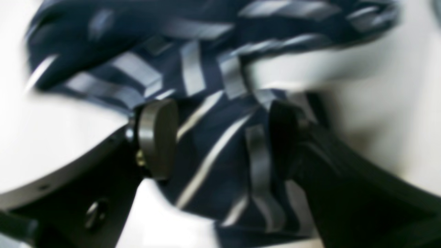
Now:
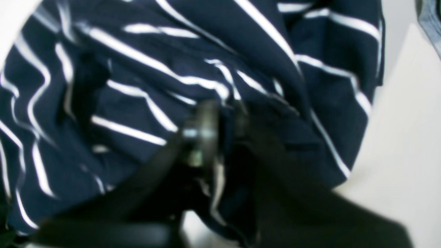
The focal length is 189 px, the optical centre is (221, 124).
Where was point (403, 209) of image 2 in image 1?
out of view
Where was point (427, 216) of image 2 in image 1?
out of view
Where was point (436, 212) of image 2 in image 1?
out of view
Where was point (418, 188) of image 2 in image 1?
out of view
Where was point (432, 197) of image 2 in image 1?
out of view
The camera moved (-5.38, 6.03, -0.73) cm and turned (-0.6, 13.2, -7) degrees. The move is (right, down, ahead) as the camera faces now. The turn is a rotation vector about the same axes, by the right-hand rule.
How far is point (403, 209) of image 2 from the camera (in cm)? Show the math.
Same point in image 1: out of view, so can't triangulate
Depth by eye ~ 20.9 cm
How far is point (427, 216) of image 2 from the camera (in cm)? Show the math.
Same point in image 1: out of view, so can't triangulate
Depth by eye ~ 21.0 cm
